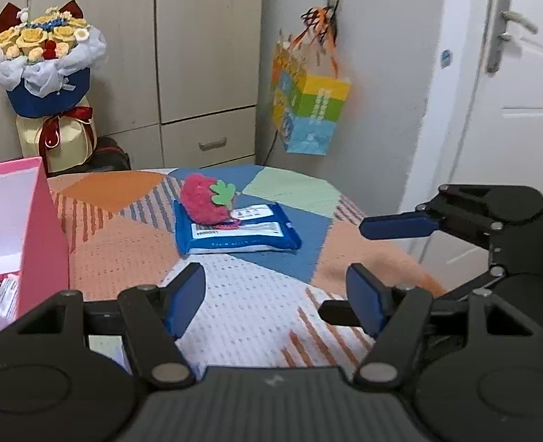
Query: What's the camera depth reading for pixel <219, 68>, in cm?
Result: 102
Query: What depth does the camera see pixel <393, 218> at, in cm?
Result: 24
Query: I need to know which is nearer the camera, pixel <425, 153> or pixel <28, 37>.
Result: pixel <28, 37>
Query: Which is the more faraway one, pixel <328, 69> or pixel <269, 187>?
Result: pixel <328, 69>
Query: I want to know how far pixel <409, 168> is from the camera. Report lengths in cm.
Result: 69
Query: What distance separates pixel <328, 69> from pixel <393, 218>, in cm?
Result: 61
